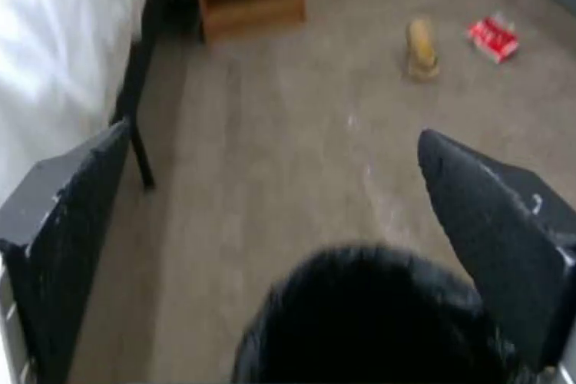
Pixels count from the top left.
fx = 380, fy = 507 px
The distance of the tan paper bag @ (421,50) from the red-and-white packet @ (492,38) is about 249 mm.
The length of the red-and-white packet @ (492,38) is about 147 mm.
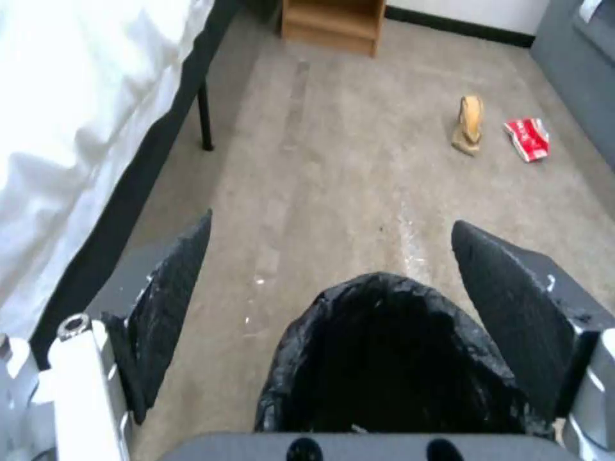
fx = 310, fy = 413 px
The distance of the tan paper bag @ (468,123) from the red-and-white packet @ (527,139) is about 254 mm.
